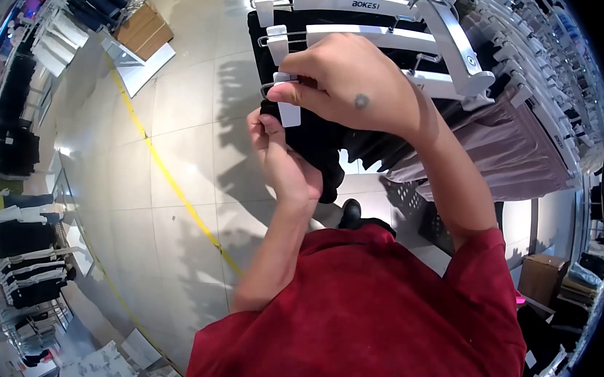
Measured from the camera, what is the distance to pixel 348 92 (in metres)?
0.15

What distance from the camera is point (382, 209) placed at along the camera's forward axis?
1433 mm

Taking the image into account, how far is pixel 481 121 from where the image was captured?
1.215 ft

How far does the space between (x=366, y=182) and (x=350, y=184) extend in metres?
0.11

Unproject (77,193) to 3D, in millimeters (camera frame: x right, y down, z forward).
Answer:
(-2679, 34, 1660)

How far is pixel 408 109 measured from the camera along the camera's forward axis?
0.15 metres

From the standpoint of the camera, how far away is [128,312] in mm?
1456

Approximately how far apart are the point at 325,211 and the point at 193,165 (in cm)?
102.0

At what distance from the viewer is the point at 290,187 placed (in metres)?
0.25

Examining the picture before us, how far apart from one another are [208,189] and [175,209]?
1.141ft

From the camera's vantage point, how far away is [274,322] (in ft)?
0.84

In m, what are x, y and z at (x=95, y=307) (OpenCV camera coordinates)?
(-2.217, 1.313, 1.369)

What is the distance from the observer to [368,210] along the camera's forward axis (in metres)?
1.46

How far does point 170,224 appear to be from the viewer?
151.0 cm

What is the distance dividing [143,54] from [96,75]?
1039 mm

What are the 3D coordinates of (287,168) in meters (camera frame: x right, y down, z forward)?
(-0.015, -0.021, 0.238)
